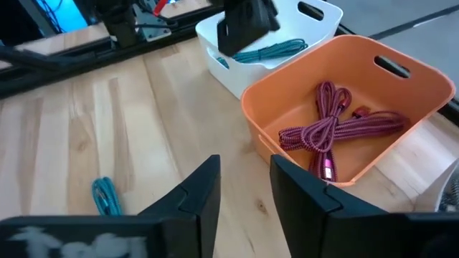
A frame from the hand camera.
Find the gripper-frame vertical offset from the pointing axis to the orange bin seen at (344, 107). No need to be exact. Go 28 mm down.
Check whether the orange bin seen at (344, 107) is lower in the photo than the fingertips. No.
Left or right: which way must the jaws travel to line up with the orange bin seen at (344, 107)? Right for the orange bin seen at (344, 107).
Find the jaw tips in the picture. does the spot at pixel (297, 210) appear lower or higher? In the picture, the spot at pixel (297, 210) appears lower than the jaw tips.
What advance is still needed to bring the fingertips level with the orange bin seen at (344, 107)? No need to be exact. Roughly 204 mm ahead of the tips.
